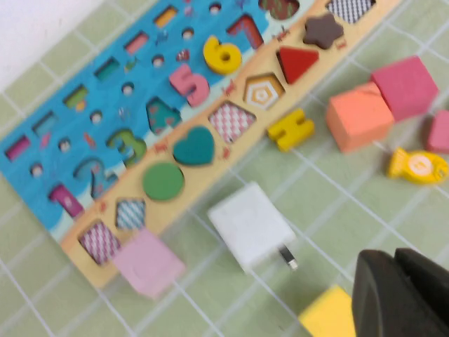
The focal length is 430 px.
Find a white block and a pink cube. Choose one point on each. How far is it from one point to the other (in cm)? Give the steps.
White block: at (250, 227), depth ≈ 31.6 cm
Pink cube: at (147, 263), depth ≈ 31.1 cm
Gap across the image ≈ 7.9 cm
Depth gap = 31.6 − 31.1 = 0.5 cm
Total distance = √(gap across the image² + depth gap²) = √(7.9² + 0.5²) = 7.9 cm
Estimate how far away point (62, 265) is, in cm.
36.2
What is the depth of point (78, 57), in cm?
44.3
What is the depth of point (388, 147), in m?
0.35
